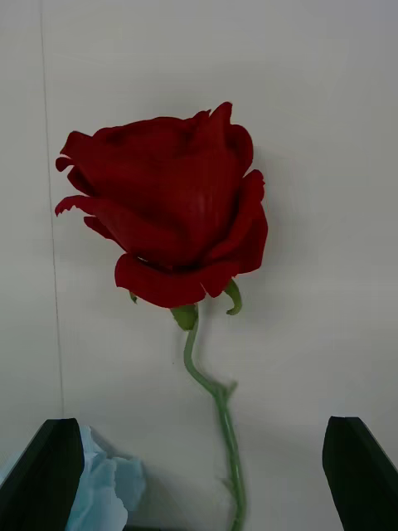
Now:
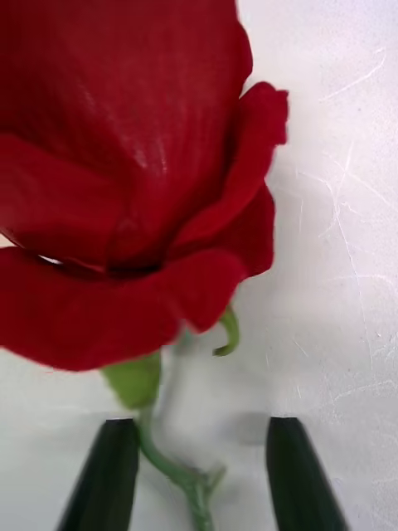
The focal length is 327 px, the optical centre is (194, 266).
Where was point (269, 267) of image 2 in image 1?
[268, 262]
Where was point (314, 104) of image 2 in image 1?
[296, 161]
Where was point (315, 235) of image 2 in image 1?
[296, 242]
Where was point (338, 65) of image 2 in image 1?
[311, 137]
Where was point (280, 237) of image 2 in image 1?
[274, 244]
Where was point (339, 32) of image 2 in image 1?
[312, 116]
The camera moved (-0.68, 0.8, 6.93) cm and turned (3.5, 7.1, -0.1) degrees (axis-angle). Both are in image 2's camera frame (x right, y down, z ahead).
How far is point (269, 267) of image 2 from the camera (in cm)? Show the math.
Match in image 1: (268, 262)
Lens distortion: small
Without the rotation = (268, 262) rotated by (-3.5, -7.1, 0.1) degrees = (226, 282)
Parallax in x = 226 - 269 = -43 px
Pixels from centre = 226 - 194 = 32 px
Depth = (focal length * move right - pixels from centre * move ahead) / parallax = (327 * (-0.68) - 32 * 6.93) / (-43) = (-222.36 - 221.76) / (-43) = -444.12 / (-43) = 10.3 cm
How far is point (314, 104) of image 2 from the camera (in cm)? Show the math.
Match in image 1: (296, 161)
Lens distortion: small
Without the rotation = (296, 161) rotated by (-3.5, -7.1, 0.1) degrees = (252, 186)
Parallax in y = 186 - 104 = 82 px
Pixels from centre = 186 - 266 = -80 px
Depth = (focal length * move down - pixels from centre * move ahead) / parallax = (327 * 0.8 - (-80) * 6.93) / 82 = (261.6 - (-554.4)) / 82 = 816 / 82 = 10.0 cm
